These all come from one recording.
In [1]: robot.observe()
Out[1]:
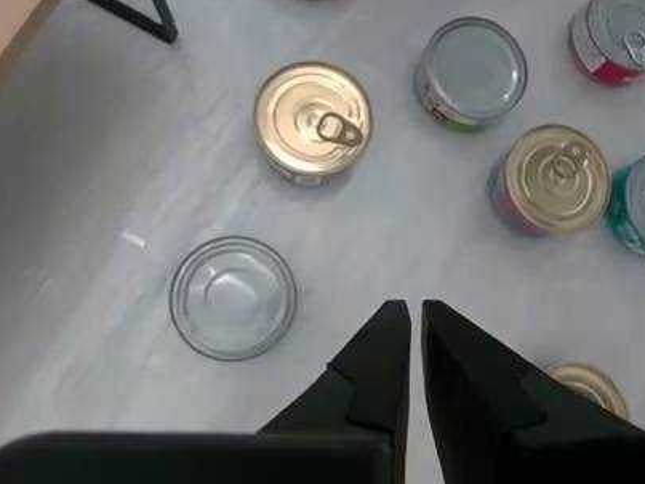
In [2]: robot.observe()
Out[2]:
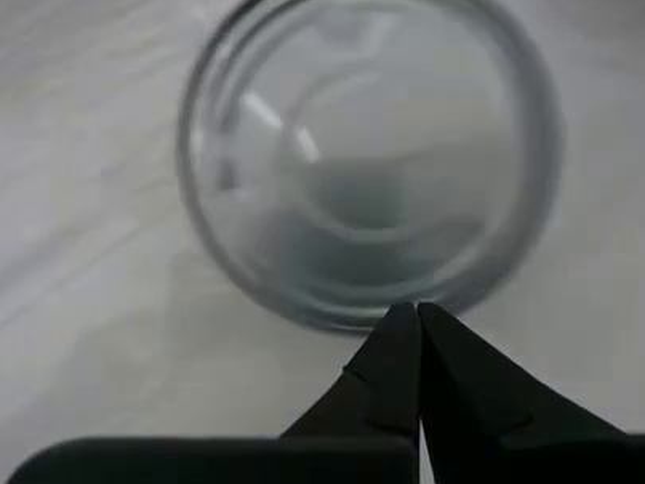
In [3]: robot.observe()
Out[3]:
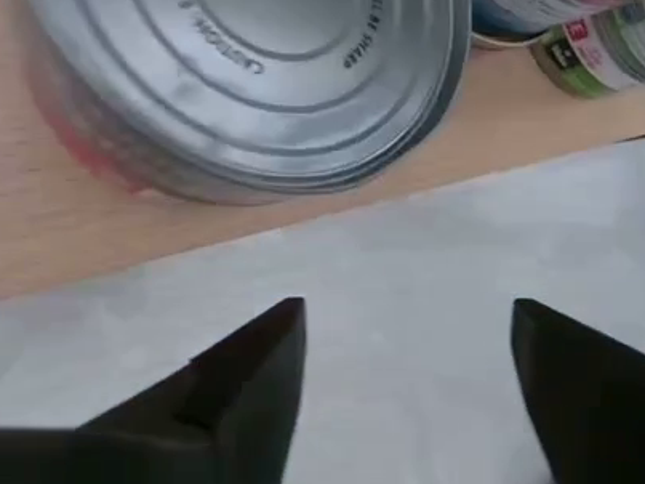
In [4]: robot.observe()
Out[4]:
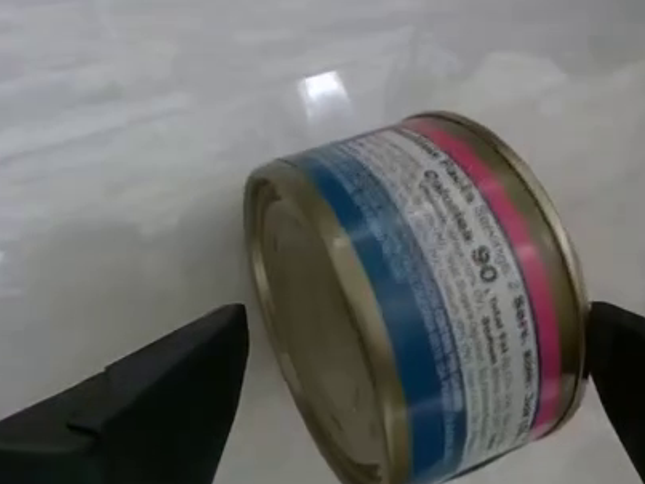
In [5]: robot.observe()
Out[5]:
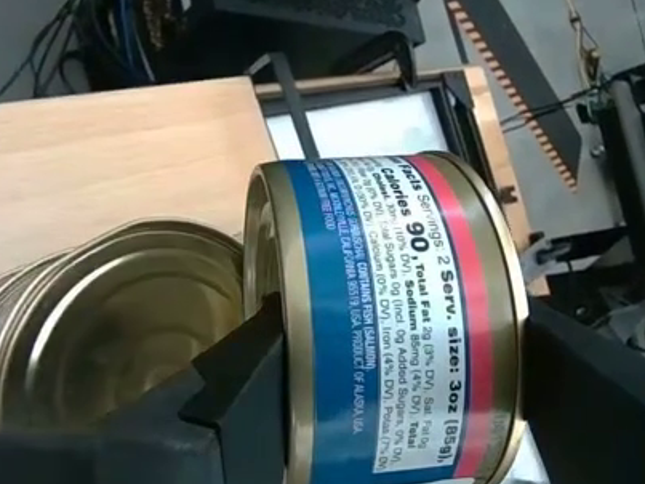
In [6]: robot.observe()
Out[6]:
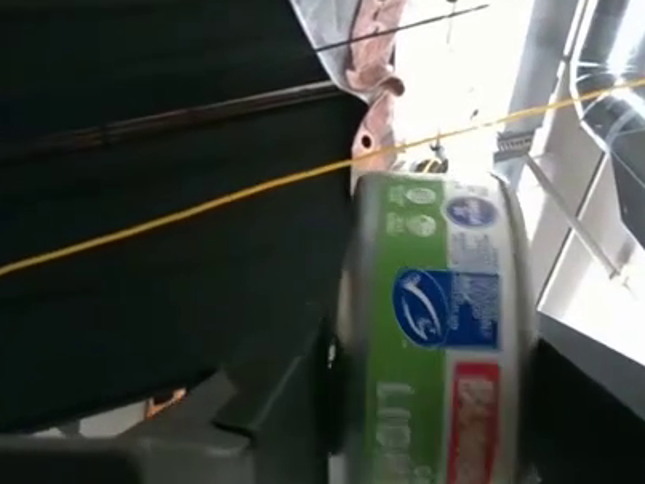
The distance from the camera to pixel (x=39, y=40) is 110 cm.
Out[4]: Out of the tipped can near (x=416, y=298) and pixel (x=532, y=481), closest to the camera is the tipped can near (x=416, y=298).
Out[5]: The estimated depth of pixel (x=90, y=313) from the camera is 13 cm.
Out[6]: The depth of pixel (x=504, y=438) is 8 cm.
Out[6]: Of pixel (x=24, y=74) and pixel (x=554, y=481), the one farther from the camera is pixel (x=24, y=74).
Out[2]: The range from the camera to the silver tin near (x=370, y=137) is 15 cm.
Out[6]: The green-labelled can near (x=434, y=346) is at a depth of 8 cm.
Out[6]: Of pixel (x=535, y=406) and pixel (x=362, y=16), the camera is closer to pixel (x=535, y=406).
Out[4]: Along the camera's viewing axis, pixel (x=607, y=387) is 9 cm out.
